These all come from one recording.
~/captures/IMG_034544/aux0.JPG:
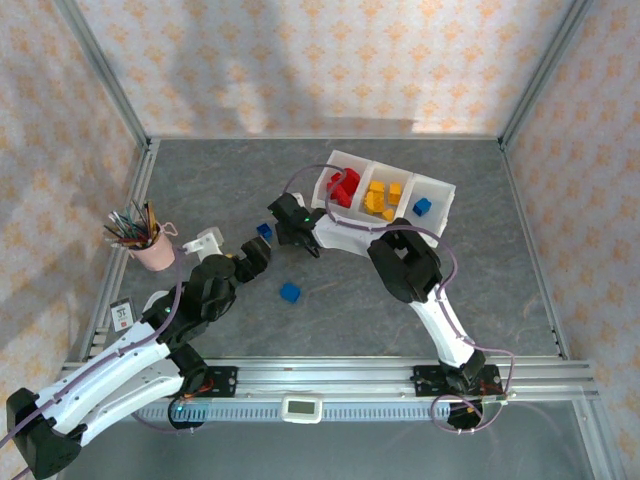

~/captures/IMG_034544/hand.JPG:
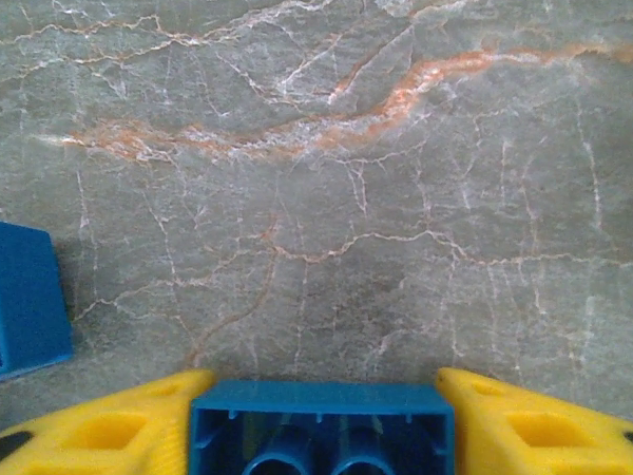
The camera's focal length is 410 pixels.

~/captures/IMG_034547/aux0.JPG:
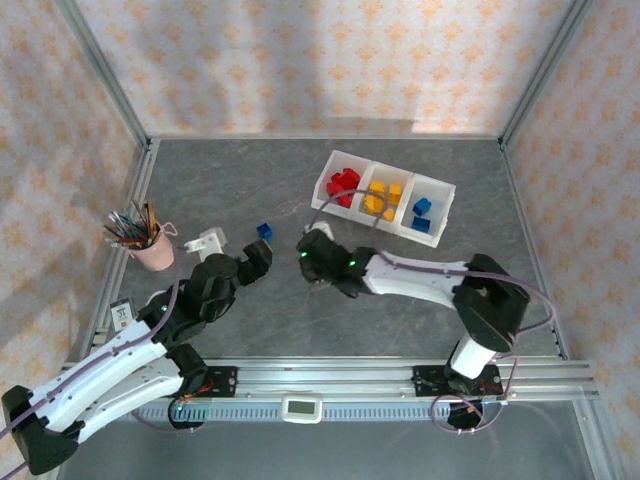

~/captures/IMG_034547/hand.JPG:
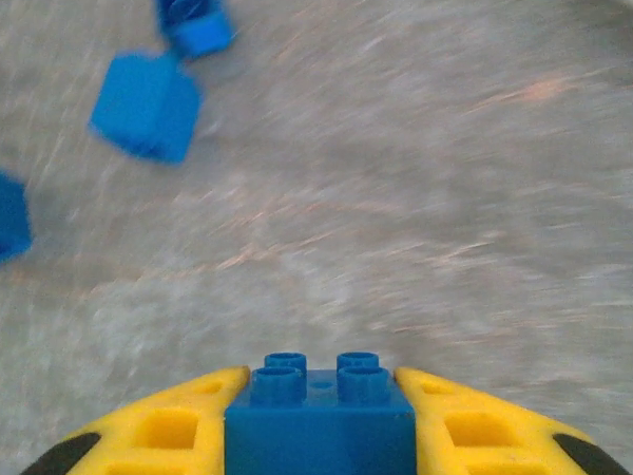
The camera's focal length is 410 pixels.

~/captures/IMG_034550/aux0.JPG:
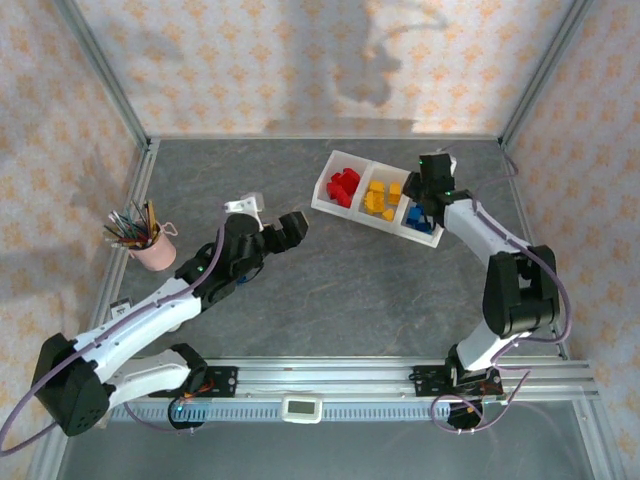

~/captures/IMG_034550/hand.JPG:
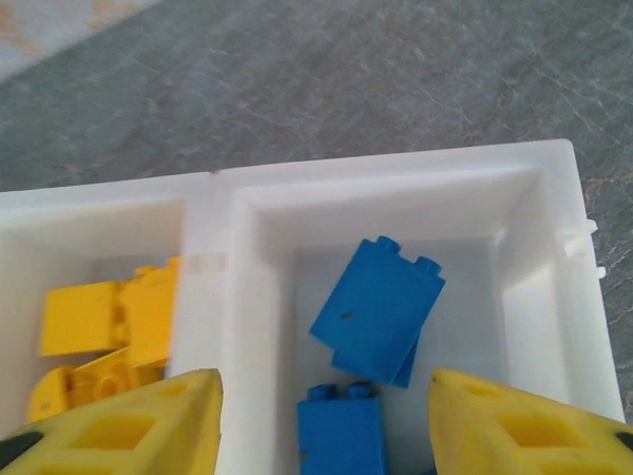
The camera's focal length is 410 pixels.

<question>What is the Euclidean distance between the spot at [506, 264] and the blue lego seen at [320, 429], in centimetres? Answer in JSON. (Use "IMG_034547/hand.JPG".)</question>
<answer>{"result_cm": 13.2}</answer>
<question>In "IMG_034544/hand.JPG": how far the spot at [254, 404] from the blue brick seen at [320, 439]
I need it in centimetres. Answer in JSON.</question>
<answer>{"result_cm": 1.8}</answer>
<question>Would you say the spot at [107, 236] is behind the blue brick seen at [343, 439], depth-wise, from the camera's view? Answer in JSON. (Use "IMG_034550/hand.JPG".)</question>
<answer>{"result": true}</answer>
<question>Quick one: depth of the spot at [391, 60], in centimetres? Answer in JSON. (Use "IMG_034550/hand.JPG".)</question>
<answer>{"result_cm": 24.1}</answer>
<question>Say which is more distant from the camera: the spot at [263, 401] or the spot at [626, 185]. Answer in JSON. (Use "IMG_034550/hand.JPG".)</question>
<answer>{"result": "spot at [626, 185]"}</answer>
